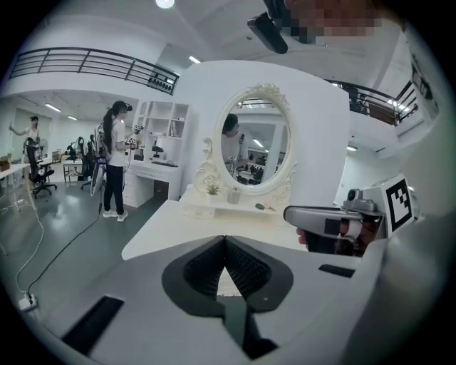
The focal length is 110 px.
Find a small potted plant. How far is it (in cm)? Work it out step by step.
Position in the image: (212, 189)
Edge pixels: (213, 184), (213, 202)
Span in pixels = 202 - 184 = 18 px
Physical span ≈ 9.1 cm
Depth = focal length · physical span / span in pixels = 110 · 9.1 / 18 = 55.6 cm
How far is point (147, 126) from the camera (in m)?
1.555
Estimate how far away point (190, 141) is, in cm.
185.6
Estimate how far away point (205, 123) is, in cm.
165.0
